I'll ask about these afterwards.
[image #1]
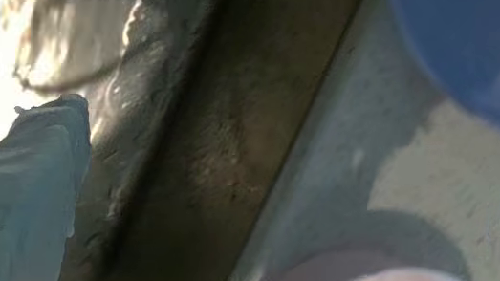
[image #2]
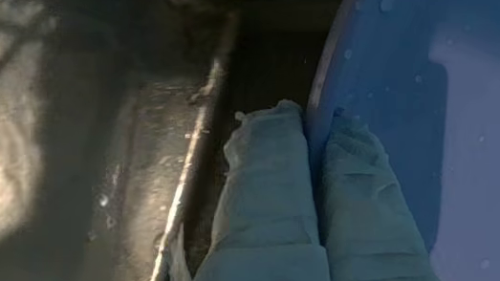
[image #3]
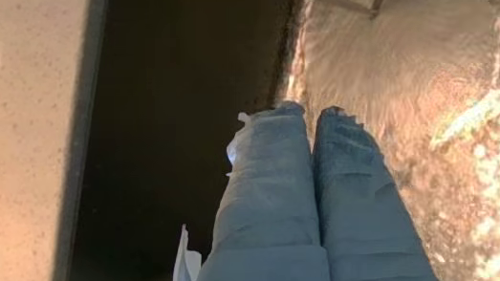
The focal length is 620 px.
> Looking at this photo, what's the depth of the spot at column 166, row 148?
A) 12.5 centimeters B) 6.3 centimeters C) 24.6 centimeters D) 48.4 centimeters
D) 48.4 centimeters
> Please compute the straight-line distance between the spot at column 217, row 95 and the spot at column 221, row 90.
0.5 centimeters
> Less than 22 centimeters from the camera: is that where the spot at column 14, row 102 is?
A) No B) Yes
A) No
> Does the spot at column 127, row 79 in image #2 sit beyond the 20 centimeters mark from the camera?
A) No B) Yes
B) Yes
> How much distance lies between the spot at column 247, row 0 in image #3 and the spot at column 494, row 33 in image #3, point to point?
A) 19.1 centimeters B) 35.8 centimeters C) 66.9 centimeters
A) 19.1 centimeters
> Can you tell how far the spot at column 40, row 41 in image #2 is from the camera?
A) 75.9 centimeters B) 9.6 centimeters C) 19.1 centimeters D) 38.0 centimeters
D) 38.0 centimeters
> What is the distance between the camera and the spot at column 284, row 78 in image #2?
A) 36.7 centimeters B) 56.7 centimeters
A) 36.7 centimeters
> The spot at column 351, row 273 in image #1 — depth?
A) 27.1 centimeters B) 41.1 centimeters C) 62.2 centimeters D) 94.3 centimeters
A) 27.1 centimeters
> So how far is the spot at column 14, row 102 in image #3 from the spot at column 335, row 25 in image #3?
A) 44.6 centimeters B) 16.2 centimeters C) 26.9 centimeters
C) 26.9 centimeters
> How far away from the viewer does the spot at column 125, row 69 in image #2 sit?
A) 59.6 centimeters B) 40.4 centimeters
B) 40.4 centimeters
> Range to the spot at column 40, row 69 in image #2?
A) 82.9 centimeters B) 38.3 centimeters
B) 38.3 centimeters
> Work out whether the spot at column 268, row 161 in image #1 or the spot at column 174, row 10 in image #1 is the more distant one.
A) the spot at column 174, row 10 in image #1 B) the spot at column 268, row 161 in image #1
A) the spot at column 174, row 10 in image #1
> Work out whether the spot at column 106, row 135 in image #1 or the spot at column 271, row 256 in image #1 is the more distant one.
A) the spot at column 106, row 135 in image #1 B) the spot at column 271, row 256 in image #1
A) the spot at column 106, row 135 in image #1
